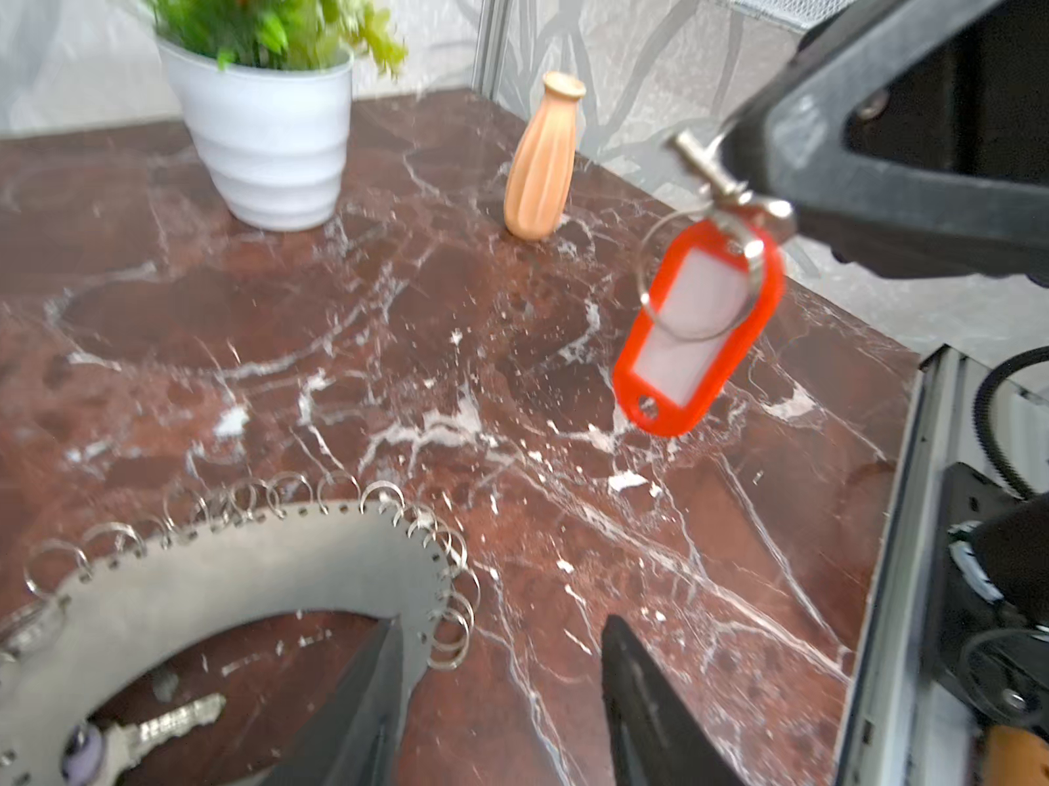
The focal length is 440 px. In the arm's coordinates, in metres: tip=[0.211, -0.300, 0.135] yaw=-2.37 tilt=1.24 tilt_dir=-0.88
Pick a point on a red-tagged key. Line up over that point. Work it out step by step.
Red-tagged key: pixel (696, 327)
Going straight down, the gripper lands at: (431, 744)
Offset right in the image ≈ 0.028 m
Offset up in the image ≈ 0.042 m
Image right, in the arm's axes = (cos(yaw), sin(yaw)) = (cos(-2.37), sin(-2.37)) = (-0.717, -0.697)
Image up, in the arm's axes = (-sin(yaw), cos(yaw)) = (0.697, -0.717)
Move = offset right × image right + offset up × image up = 0.028 × (-0.717, -0.697) + 0.042 × (0.697, -0.717) = (0.009, -0.050) m
Target = tip + move = (0.211, -0.300) + (0.009, -0.050) = (0.220, -0.350) m
Distance to move = √(0.009² + (-0.050)²) = 0.051 m
Lined up to begin with (within 0.02 m)? 0.051 ≥ 0.02, so no
